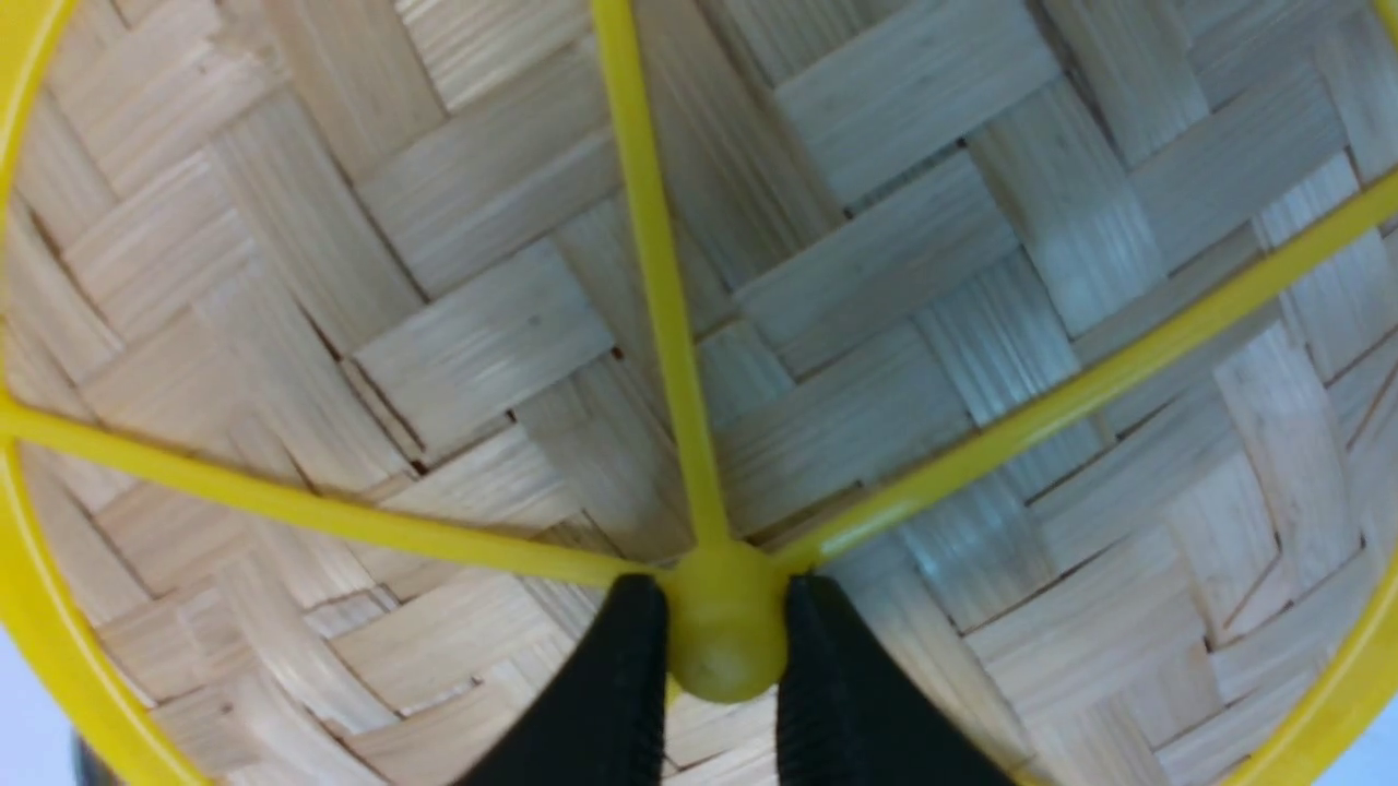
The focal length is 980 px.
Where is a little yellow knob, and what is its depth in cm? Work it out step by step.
Location: (725, 585)
Endpoints: (721, 545), (736, 702)
Size in pixels = sqrt((736 - 721)**2 + (702 - 545)**2) = 158 px
True size ~ 1.9 cm
Depth = focal length * true size / size in pixels = 980 * 1.9 / 158 = 11.8 cm
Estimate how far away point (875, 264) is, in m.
0.117
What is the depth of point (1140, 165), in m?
0.116
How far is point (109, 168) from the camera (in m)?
0.113
